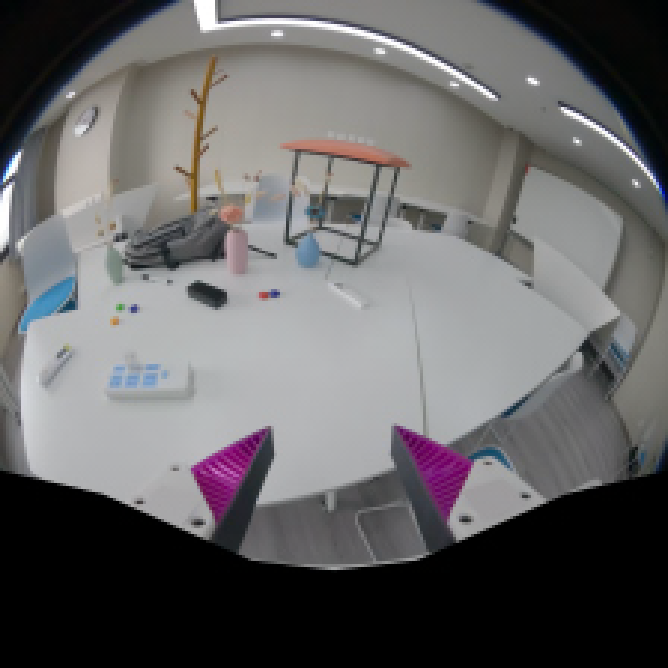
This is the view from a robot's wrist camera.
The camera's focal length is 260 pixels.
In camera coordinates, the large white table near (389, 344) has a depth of 67.5 centimetres.
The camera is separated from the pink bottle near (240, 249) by 77.9 centimetres.
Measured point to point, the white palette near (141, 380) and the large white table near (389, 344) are 59.7 centimetres apart.
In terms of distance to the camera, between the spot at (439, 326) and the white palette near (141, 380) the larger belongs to the spot at (439, 326).
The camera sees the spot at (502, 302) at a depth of 106.1 centimetres.
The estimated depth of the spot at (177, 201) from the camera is 220.2 centimetres.
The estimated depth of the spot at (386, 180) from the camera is 290.8 centimetres.
